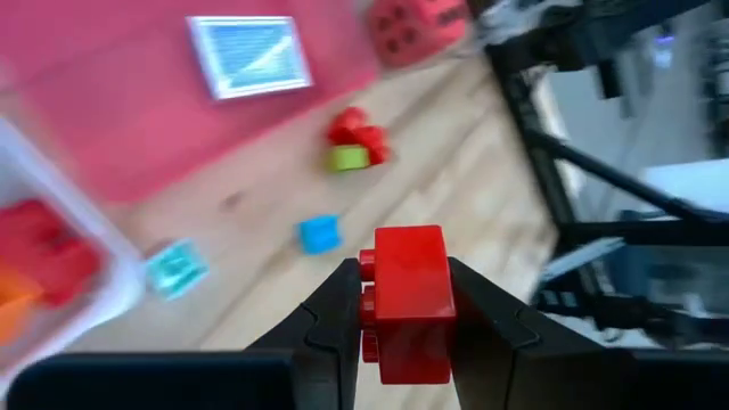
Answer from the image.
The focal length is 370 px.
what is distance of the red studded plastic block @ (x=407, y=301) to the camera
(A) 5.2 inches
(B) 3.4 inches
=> B
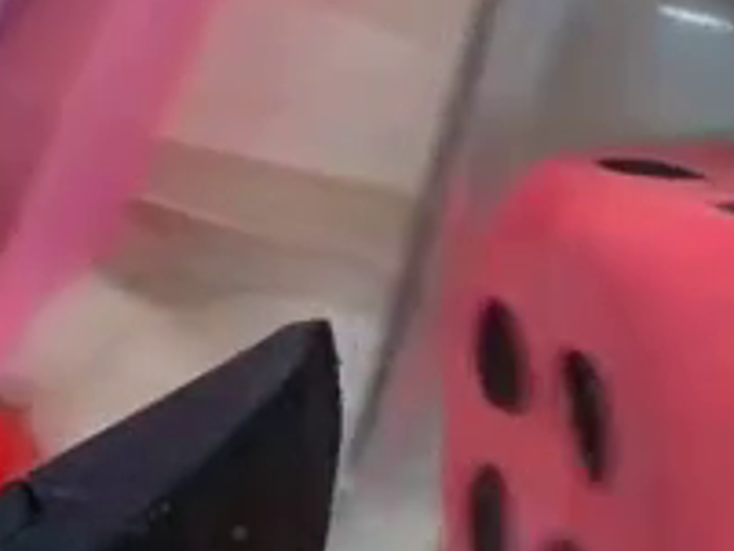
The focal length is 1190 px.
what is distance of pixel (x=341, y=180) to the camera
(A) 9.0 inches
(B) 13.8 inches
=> A
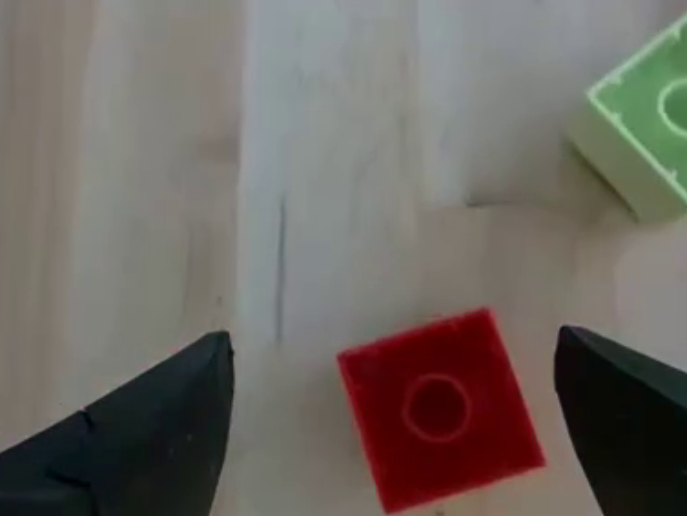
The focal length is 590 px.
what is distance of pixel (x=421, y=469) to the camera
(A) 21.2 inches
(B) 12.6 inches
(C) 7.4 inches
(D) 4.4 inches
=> D
